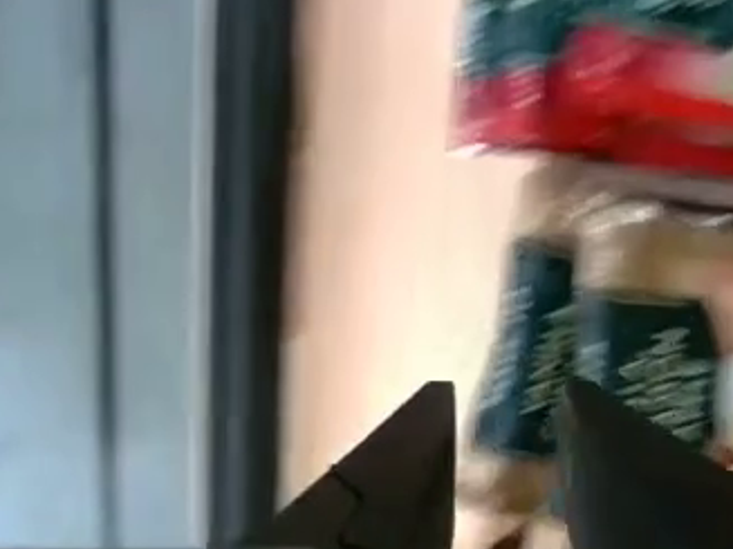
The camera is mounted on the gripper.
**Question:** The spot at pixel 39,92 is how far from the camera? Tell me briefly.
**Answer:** The depth of the spot at pixel 39,92 is 1935 mm.

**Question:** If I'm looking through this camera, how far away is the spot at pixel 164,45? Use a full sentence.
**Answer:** Measured from the camera, the spot at pixel 164,45 is 1613 mm away.

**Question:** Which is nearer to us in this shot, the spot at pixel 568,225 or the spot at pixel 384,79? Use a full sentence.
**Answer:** Looking at the spot at pixel 568,225 and the spot at pixel 384,79, what sits nearer the lens is the spot at pixel 568,225.

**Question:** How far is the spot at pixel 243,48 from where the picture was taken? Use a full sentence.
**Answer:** Looking through the camera, the spot at pixel 243,48 is about 223 mm away.

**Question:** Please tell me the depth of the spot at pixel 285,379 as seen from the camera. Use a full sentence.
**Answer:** From the viewpoint of this photo, the spot at pixel 285,379 is 249 mm away.

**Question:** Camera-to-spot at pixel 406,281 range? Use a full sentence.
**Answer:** The camera depth at the spot at pixel 406,281 is 213 mm.

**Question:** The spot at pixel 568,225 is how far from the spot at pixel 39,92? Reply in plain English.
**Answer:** Straight-line distance, the spot at pixel 39,92 to the spot at pixel 568,225: 2059 mm.

